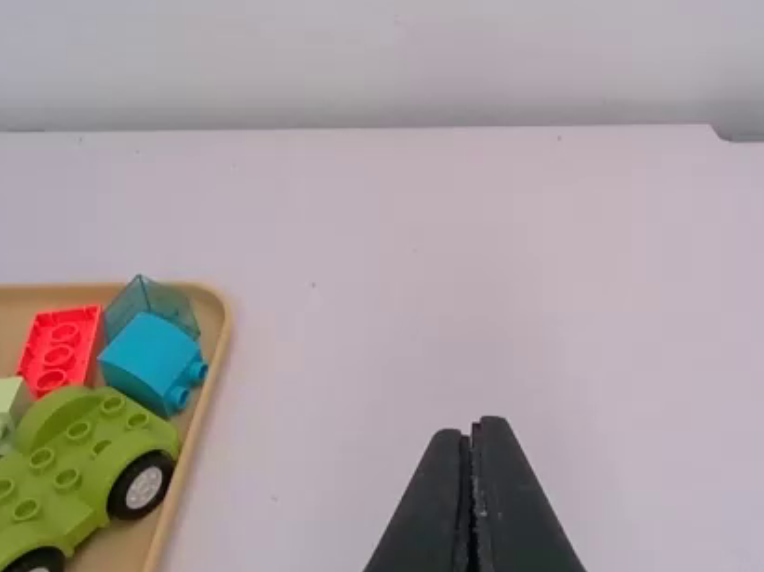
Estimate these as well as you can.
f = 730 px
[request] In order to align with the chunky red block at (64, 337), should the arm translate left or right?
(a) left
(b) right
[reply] a
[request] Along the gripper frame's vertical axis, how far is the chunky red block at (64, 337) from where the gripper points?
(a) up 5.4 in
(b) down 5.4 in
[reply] b
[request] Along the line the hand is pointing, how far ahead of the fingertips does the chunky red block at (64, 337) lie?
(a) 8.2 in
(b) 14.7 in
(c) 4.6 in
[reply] a
